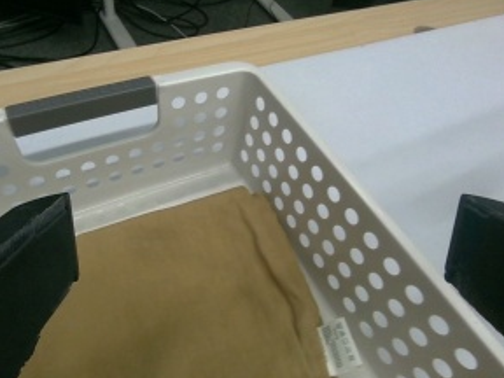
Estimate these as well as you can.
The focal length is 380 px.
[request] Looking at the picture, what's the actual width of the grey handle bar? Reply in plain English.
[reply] A gripper closing on the grey handle bar needs an opening of about 1.4 centimetres.
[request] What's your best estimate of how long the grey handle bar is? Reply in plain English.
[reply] The physical length of the grey handle bar comes to roughly 7.6 centimetres.
